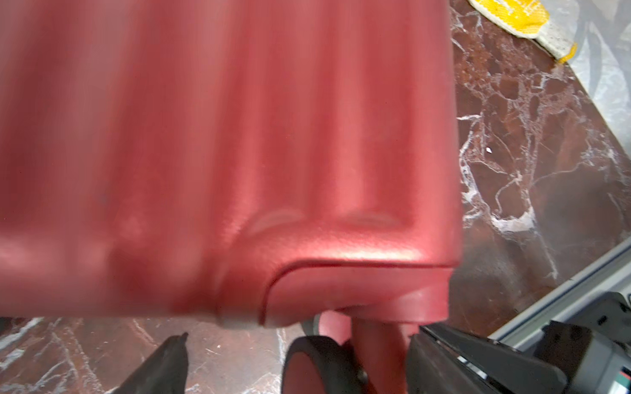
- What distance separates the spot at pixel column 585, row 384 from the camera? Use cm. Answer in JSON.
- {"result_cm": 14.6}
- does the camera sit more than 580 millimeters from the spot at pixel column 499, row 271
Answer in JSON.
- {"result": false}
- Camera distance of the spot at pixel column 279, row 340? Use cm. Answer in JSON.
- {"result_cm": 30.3}
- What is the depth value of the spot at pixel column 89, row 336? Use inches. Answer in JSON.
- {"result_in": 10.6}
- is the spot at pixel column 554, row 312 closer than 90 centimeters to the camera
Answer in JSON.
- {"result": true}
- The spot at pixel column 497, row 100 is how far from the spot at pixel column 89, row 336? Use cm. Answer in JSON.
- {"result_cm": 56.1}
